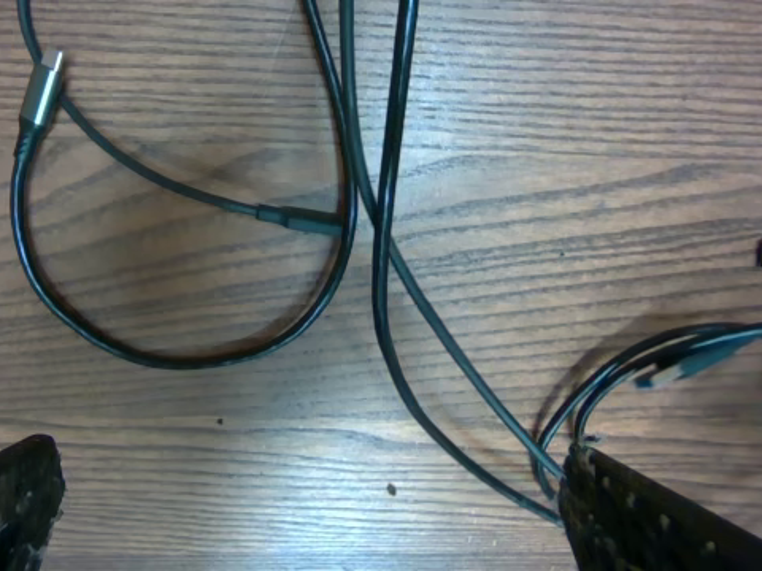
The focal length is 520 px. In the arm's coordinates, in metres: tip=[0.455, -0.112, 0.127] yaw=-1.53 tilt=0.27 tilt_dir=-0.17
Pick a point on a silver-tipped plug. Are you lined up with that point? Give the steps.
Silver-tipped plug: pixel (46, 76)
Going straight down, the gripper lands at: (298, 306)
Gap right in the picture: about -0.093 m
Gap up in the picture: about 0.091 m
Picture right, in the arm's axes = (cos(yaw), sin(yaw)) = (cos(-1.53), sin(-1.53)) = (0.041, -0.999)
Picture up, in the arm's axes = (-sin(yaw), cos(yaw)) = (0.999, 0.041)
Move = gap right * picture right + gap up * picture up = -0.093 * (0.041, -0.999) + 0.091 * (0.999, 0.041) = (0.087, 0.097) m
Target = tip + move = (0.455, -0.112) + (0.087, 0.097) = (0.542, -0.015) m
Distance to move = sqrt(0.087^2 + 0.097^2) = 0.130 m
Lined up (within 0.02 m)? 0.130 >= 0.02, so no
